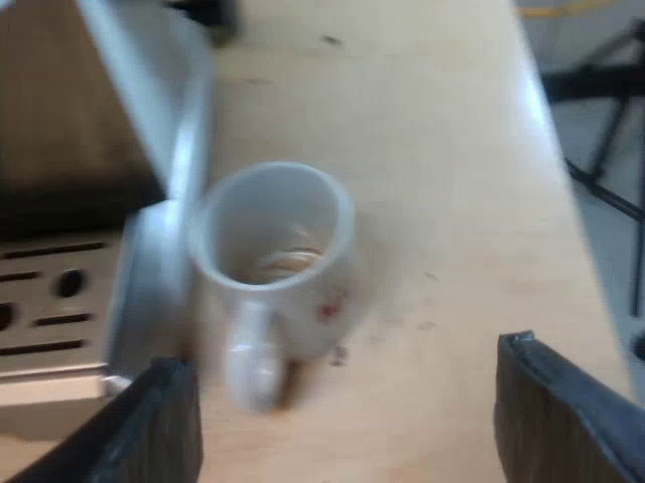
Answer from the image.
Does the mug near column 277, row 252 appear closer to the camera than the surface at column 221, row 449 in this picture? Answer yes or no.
no
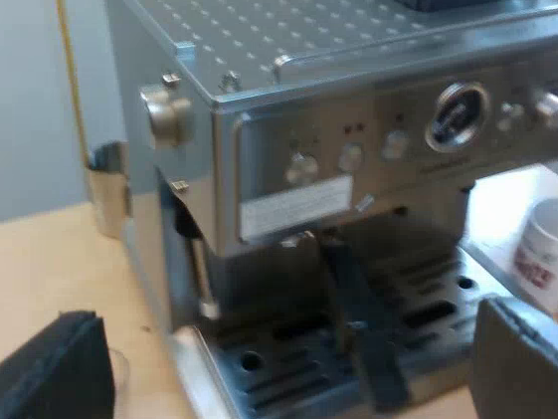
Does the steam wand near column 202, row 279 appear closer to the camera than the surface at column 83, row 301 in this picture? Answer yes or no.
yes
